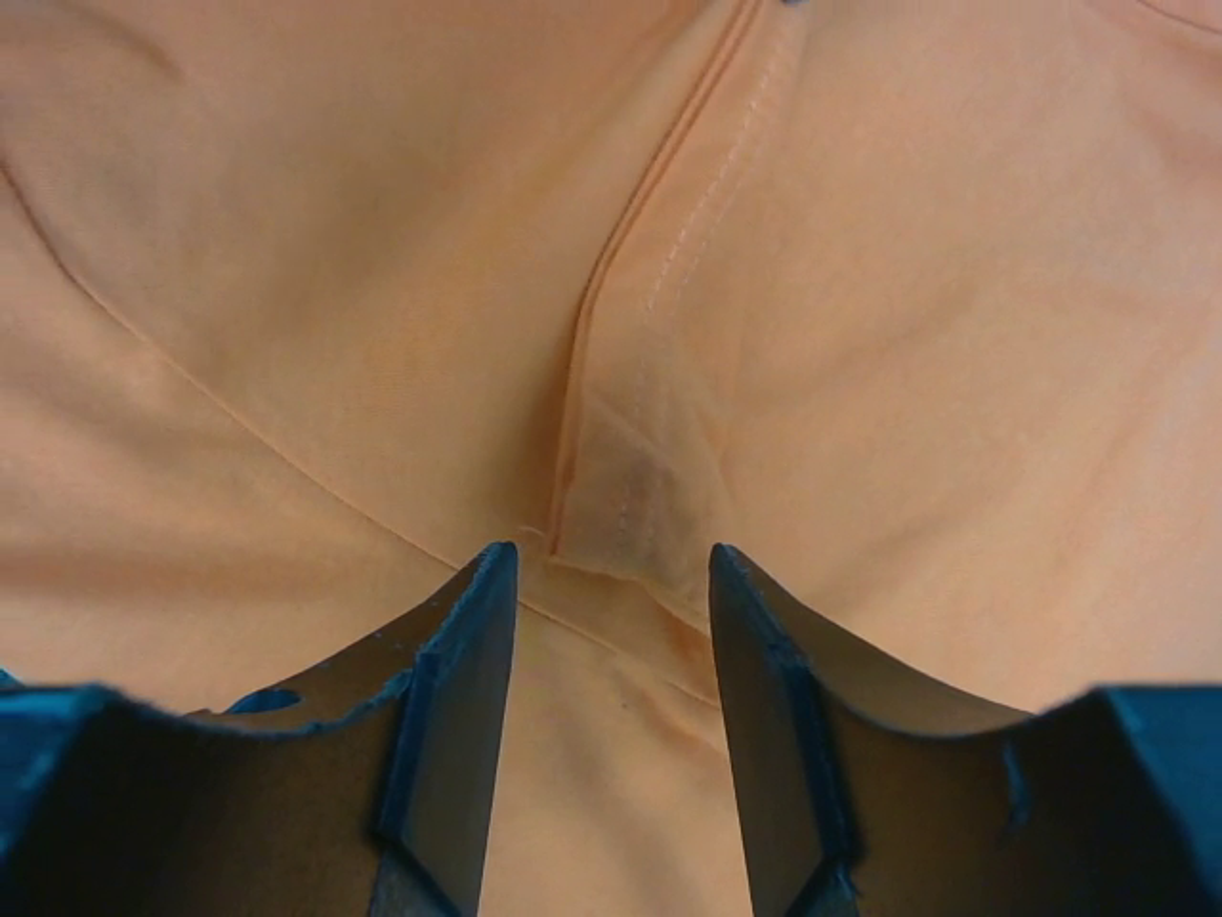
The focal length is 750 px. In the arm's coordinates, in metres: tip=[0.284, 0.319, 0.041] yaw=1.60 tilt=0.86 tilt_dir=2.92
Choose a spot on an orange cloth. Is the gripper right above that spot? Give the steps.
Orange cloth: at (837, 287)
Spot straight below the gripper: (585, 549)
Gap right in the image: about 0.068 m
Gap up in the image: about 0.063 m
Image right, in the arm's axes = (cos(yaw), sin(yaw)) = (cos(1.60), sin(1.60)) = (-0.029, 1.000)
Image up, in the arm's axes = (-sin(yaw), cos(yaw)) = (-1.000, -0.029)
Move = gap right * image right + gap up * image up = 0.068 * (-0.029, 1.000) + 0.063 * (-1.000, -0.029) = (-0.065, 0.066) m
Goal = tip + move = (0.284, 0.319) + (-0.065, 0.066) = (0.219, 0.385) m
Length of the move = sqrt((-0.065)^2 + 0.066^2) = 0.093 m
Lined up (within 0.02 m)? 0.093 >= 0.02, so no
